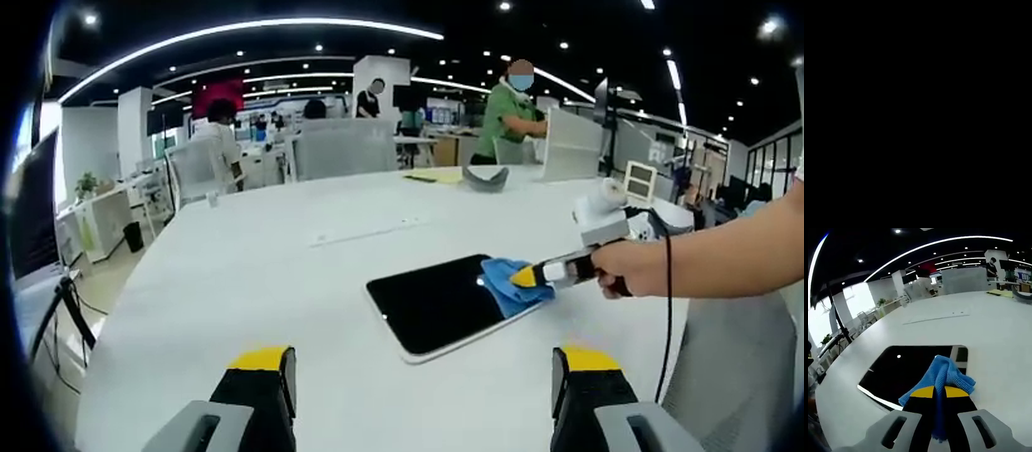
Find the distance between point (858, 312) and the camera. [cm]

~403.9 cm

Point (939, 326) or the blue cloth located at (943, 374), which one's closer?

The blue cloth located at (943, 374)

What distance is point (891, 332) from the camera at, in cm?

~41.8 cm

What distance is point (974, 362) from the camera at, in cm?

~14.6 cm

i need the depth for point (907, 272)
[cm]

~559.7 cm

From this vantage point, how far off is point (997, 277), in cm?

~225.3 cm

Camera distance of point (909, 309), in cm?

~71.7 cm

